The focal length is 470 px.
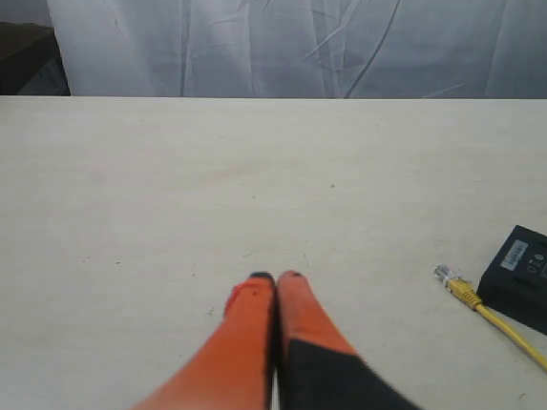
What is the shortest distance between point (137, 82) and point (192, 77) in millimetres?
91

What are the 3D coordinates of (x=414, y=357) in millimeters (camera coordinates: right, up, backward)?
(96, -103, -327)

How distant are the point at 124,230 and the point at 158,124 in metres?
0.219

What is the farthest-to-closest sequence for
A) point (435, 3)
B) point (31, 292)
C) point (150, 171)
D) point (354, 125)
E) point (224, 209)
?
point (435, 3) > point (354, 125) > point (150, 171) > point (224, 209) > point (31, 292)

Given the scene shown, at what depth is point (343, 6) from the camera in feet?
2.418

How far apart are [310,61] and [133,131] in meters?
0.346

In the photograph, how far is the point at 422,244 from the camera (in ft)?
1.380

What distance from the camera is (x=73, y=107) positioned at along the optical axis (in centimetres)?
64.5

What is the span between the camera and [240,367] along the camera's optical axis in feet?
0.249

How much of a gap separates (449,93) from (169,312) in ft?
2.187

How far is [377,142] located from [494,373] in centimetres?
32.1

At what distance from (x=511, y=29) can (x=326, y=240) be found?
572 millimetres

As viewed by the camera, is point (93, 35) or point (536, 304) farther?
point (93, 35)

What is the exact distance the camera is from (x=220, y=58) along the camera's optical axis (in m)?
0.781

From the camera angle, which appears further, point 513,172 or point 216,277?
point 513,172

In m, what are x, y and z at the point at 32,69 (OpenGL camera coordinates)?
(-0.433, 0.245, -0.843)

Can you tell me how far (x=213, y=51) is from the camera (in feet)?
2.535

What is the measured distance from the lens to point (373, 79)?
2.655 feet

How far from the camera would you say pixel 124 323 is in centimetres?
34.8

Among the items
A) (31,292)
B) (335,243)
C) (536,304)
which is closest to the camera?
(536,304)

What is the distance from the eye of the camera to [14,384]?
30.8 centimetres

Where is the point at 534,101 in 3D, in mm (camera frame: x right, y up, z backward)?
(381, 152, -687)

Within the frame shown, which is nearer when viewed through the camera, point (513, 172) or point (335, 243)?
point (335, 243)
